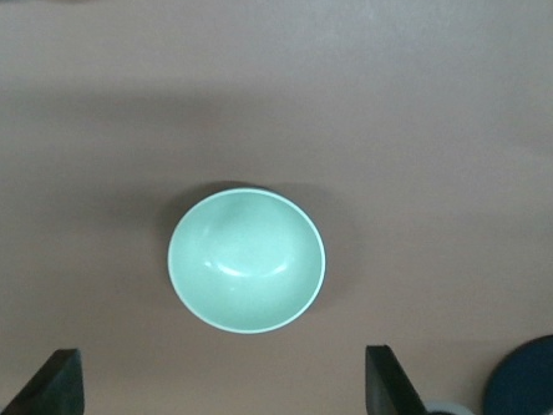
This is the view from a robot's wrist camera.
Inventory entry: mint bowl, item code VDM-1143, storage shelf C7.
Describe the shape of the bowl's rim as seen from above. The bowl's rim is round.
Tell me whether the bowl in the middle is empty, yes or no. Yes, the bowl in the middle is empty.
How far are the surface at (x=455, y=84) and the surface at (x=133, y=352) from each other? 40.8 centimeters
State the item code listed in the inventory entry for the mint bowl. The item code listed for the mint bowl is VDM-1143.
Does the green bowl at (x=245, y=259) fall at a range of less than 20 centimeters from the camera? Reply YES or NO. NO
Any idea how far the surface at (x=236, y=369) is from the green bowl at (x=245, y=259)? 12.8 centimeters
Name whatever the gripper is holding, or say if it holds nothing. Nothing
